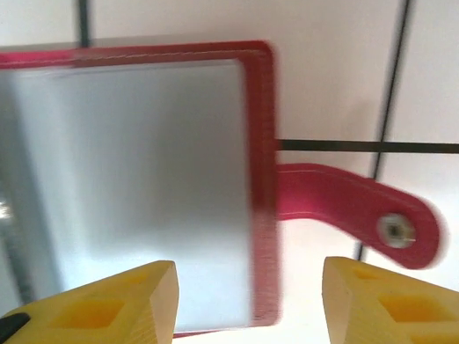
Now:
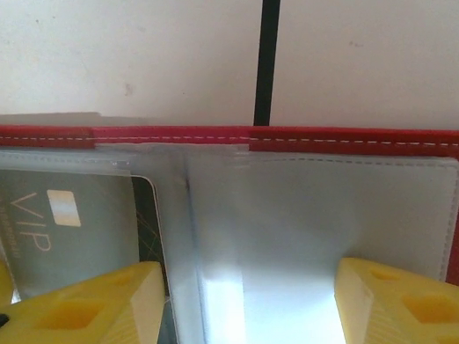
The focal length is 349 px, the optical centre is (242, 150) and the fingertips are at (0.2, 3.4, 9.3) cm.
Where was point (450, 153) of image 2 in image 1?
[229, 56]
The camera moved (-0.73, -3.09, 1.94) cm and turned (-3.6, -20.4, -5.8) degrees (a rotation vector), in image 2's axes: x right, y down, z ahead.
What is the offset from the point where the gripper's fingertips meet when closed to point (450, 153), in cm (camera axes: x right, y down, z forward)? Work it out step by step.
In image 1: (229, 56)
Lens distortion: small
Without the rotation = (229, 56) rotated by (3.6, 20.4, 5.8) degrees = (370, 31)
Parallax in y = 31 - 153 = -122 px
Pixels from centre = 31 - 150 = -119 px
Depth = (focal length · move down - pixels from centre · move ahead) / parallax = (349 · (-3.09) - (-119) · 1.94) / (-122) = (-1078.41 - (-230.86)) / (-122) = -847.55 / (-122) = 6.9 cm
Right of the camera = (x - centre x) · depth / focal length = (450 - 242) · 6.9 / 349 = 4.1 cm
Down from the camera = (y - centre y) · depth / focal length = (153 - 150) · 6.9 / 349 = 0.1 cm
Offset = (right, down, depth) - fingertips = (4.1, 0.1, 6.9) - (0.2, 3.4, 9.3) = (3.9, -3.3, -2.4) cm
If I closed now, would that point be between the fingertips? no
